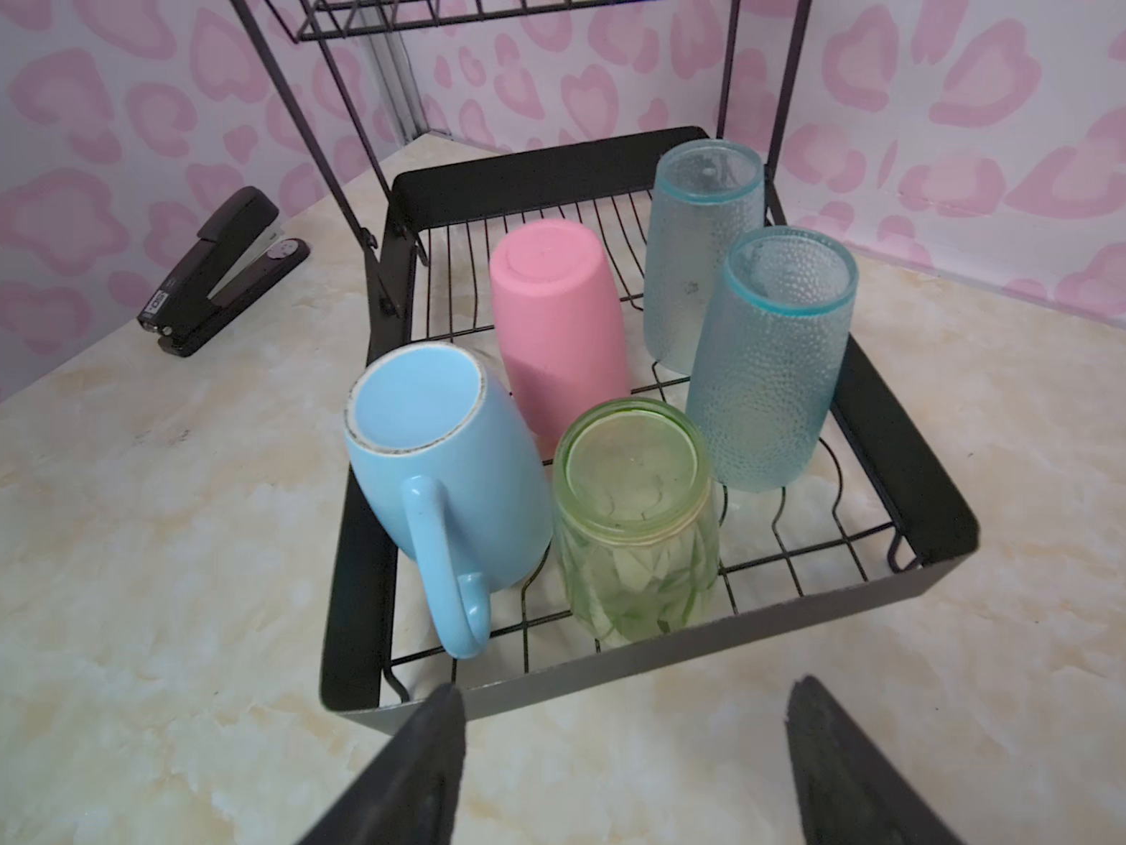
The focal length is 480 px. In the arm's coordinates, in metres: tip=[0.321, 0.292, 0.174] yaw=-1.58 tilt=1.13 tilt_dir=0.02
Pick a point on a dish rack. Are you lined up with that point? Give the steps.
Dish rack: pixel (898, 448)
Where the gripper would land if lowered straight down: (639, 781)
Offset right in the picture ~ 0.145 m
Offset up in the picture ~ 0.133 m
Picture right, in the arm's axes = (cos(yaw), sin(yaw)) = (cos(-1.58), sin(-1.58)) = (-0.009, -1.000)
Picture up, in the arm's axes = (-sin(yaw), cos(yaw)) = (1.000, -0.009)
Move = offset right * picture right + offset up * picture up = 0.145 * (-0.009, -1.000) + 0.133 * (1.000, -0.009) = (0.132, -0.146) m
Goal = tip + move = (0.321, 0.292) + (0.132, -0.146) = (0.453, 0.146) m
Distance to move = sqrt(0.132**2 + (-0.146)**2) = 0.197 m
Lined up (within 0.02 m)? 0.197 >= 0.02, so no
